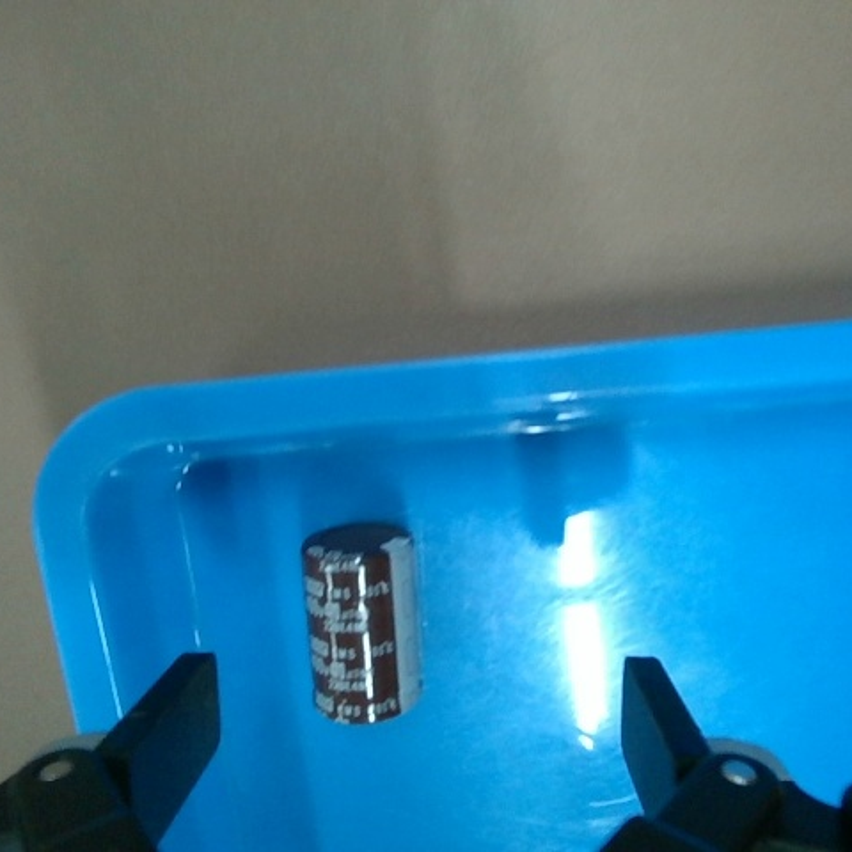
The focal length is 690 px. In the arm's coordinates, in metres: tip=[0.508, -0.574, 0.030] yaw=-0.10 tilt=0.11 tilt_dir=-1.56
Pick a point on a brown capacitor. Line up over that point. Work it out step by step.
Brown capacitor: at (362, 623)
Going straight down, the gripper lands at: (424, 653)
Gap right in the image ≈ -0.014 m
Gap up in the image ≈ 0.013 m
Image right, in the arm's axes = (cos(yaw), sin(yaw)) = (cos(-0.10), sin(-0.10)) = (0.995, -0.100)
Image up, in the arm's axes = (-sin(yaw), cos(yaw)) = (0.100, 0.995)
Move = gap right · image right + gap up · image up = -0.014 · (0.995, -0.100) + 0.013 · (0.100, 0.995) = (-0.013, 0.014) m
New position = tip + move = (0.508, -0.574) + (-0.013, 0.014) = (0.495, -0.560) m
Distance to move = √((-0.013)² + 0.014²) = 0.019 m
Lined up already (within 0.02 m)? 0.019 < 0.02, so yes
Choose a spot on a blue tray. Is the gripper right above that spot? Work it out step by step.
Blue tray: at (778, 513)
Going straight down, the gripper lands at: (424, 653)
Gap right in the image ≈ 0.102 m
Gap up in the image ≈ 0.030 m
Image right, in the arm's axes = (cos(yaw), sin(yaw)) = (cos(-0.10), sin(-0.10)) = (0.995, -0.100)
Image up, in the arm's axes = (-sin(yaw), cos(yaw)) = (0.100, 0.995)
Move = gap right · image right + gap up · image up = 0.102 · (0.995, -0.100) + 0.030 · (0.100, 0.995) = (0.104, 0.020) m
New position = tip + move = (0.508, -0.574) + (0.104, 0.020) = (0.612, -0.554) m
Distance to move = √(0.104² + 0.020²) = 0.106 m
Lined up (within 0.02 m)? 0.106 ≥ 0.02, so no
